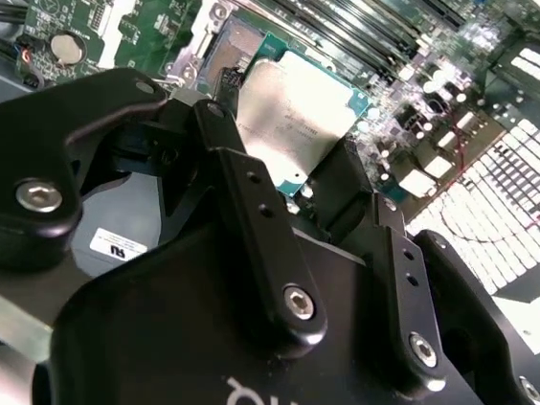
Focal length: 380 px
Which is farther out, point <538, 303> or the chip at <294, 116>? point <538, 303>
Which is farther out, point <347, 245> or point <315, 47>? point <315, 47>
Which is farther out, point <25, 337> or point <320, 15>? point <320, 15>
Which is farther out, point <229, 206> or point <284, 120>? point <284, 120>
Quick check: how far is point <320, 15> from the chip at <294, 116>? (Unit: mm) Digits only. 130
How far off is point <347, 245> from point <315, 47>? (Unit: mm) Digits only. 177
